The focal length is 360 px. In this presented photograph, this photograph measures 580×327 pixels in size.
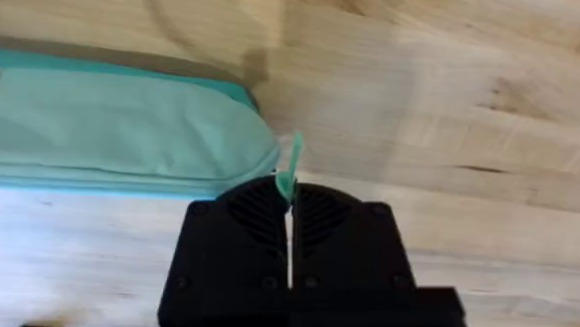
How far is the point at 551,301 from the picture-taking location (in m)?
0.491

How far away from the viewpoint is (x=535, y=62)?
280mm

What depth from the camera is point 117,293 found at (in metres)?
0.392

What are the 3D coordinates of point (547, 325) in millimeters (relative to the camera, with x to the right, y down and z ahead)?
(369, 232, 529)

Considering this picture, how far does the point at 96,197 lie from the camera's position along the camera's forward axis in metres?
0.313

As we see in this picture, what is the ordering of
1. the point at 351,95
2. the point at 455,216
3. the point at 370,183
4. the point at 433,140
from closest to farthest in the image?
the point at 351,95, the point at 433,140, the point at 370,183, the point at 455,216

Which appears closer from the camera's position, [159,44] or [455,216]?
[159,44]

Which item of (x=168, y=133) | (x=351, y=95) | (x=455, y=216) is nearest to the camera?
(x=168, y=133)

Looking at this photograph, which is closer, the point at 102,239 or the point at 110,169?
the point at 110,169

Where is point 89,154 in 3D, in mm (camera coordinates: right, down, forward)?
(-104, -5, 187)

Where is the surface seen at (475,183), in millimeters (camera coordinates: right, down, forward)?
(177, 19, 350)

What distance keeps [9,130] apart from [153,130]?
0.227 ft

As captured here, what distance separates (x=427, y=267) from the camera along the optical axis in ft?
1.384

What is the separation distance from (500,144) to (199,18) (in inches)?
10.77

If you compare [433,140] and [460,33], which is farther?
[433,140]

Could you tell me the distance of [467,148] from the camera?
32.3cm

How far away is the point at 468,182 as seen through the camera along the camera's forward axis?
34.8 cm

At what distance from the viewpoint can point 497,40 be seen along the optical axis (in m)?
0.267

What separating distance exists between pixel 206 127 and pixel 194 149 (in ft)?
0.049

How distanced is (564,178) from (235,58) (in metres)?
0.336

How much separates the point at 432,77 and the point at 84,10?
0.247 meters

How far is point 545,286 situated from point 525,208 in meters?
0.165

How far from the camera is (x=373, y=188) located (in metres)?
0.341
